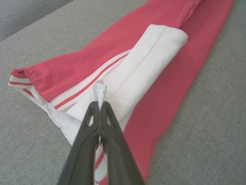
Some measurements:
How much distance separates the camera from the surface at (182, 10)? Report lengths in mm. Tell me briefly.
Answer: Looks like 232 mm.
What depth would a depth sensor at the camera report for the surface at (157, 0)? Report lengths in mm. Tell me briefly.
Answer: 248 mm or so.
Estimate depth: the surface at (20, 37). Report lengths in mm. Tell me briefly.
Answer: 260 mm or so.
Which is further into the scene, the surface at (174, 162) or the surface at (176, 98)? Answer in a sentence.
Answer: The surface at (176, 98) is the more distant one.
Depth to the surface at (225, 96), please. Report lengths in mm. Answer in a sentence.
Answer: The surface at (225, 96) sits about 195 mm away.
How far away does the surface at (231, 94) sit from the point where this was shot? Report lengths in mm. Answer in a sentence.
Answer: Its depth is about 198 mm.
